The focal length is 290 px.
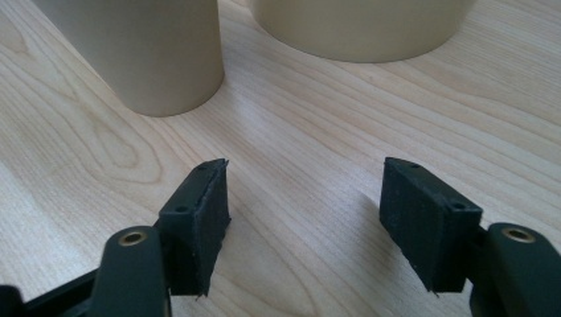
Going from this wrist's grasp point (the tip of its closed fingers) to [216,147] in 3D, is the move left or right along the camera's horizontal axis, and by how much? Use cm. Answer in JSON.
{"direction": "left", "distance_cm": 3.6}

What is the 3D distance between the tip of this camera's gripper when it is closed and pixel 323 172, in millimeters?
10

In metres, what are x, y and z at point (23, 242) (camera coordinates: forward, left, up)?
(0.102, 0.092, -0.030)

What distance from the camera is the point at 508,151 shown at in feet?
0.40

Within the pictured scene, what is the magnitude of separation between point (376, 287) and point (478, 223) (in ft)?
0.15

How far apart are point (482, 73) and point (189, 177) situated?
0.502ft

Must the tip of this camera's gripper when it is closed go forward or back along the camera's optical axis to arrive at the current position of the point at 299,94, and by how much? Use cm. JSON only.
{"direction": "forward", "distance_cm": 2.6}

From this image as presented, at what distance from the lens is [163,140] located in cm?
12.5

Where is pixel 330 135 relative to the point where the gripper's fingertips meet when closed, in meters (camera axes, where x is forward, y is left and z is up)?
(0.014, -0.013, 0.019)

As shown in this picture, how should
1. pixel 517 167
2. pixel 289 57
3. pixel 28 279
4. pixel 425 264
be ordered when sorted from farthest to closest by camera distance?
1. pixel 289 57
2. pixel 517 167
3. pixel 28 279
4. pixel 425 264

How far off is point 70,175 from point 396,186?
123mm

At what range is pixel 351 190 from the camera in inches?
4.43

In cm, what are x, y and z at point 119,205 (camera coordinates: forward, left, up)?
(10.9, 6.1, -1.8)

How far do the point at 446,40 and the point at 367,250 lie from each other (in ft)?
0.42

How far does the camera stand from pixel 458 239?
64 millimetres

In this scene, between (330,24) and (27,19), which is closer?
(330,24)

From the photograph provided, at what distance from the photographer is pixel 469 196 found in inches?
4.37

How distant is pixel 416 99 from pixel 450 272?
0.305 ft

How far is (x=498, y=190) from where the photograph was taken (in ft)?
0.37

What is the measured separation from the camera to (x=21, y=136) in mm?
126

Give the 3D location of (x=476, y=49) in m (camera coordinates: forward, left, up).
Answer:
(0.155, -0.108, 0.060)

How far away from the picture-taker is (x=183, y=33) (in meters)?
0.10

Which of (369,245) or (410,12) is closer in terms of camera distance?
(369,245)

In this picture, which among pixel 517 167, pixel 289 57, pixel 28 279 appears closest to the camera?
pixel 28 279

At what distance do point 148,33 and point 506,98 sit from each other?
6.25 inches

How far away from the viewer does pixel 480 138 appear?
125 millimetres

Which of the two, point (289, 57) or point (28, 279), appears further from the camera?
point (289, 57)
